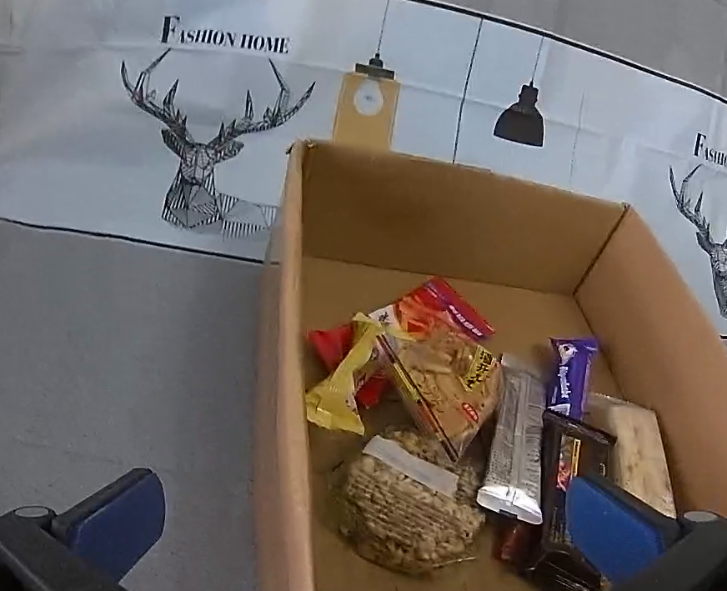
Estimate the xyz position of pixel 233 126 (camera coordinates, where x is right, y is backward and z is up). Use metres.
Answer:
(-0.125, -0.580, 0.165)

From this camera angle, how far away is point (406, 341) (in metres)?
0.38

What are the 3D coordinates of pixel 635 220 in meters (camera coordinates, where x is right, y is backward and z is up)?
(0.222, -0.471, 0.063)

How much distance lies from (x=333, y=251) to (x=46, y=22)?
369mm

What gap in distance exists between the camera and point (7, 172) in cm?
51.8

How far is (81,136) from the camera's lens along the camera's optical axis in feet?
1.77

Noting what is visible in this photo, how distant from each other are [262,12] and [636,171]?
1.475 ft

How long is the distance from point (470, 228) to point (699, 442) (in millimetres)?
236

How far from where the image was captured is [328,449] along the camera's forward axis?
350mm

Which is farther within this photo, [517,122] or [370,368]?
[517,122]

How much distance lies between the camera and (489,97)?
626 millimetres

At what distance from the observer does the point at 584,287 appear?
53.0cm

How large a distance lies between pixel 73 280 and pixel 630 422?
0.42 m

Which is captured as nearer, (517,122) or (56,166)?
(56,166)

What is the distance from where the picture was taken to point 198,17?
1.789 feet

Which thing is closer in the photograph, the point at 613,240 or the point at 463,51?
the point at 613,240

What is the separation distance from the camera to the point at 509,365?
44.7 centimetres

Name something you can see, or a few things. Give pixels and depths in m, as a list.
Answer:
- purple bar (570, 371): 0.427 m
- silver bar (516, 441): 0.367 m
- open cardboard box (283, 354): 0.279 m
- red pack (440, 311): 0.462 m
- yellow pack (339, 387): 0.334 m
